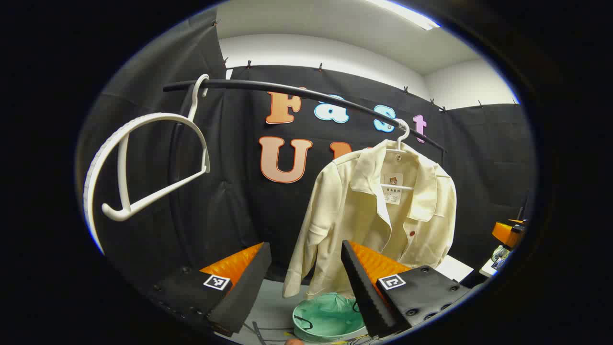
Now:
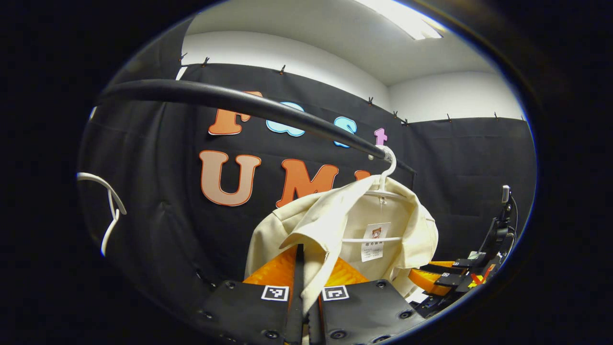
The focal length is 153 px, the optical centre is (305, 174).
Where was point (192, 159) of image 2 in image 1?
[251, 145]
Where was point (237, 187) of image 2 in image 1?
[292, 166]
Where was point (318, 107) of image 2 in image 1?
[358, 97]
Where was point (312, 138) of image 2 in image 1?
[356, 124]
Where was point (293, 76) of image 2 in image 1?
[331, 72]
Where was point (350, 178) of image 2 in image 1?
hidden
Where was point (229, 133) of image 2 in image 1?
[283, 122]
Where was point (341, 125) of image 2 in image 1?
[381, 112]
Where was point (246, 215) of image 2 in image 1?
[298, 192]
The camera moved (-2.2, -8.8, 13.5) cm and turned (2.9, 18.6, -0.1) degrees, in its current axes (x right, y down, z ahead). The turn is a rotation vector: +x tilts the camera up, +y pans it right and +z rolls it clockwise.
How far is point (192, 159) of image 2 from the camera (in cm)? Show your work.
Same point in image 1: (251, 145)
Lens distortion: too large to triangulate
Depth ≈ 70.3 cm
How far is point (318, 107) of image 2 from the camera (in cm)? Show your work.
Same point in image 1: (358, 97)
Lens distortion: too large to triangulate
Depth ≈ 96.4 cm
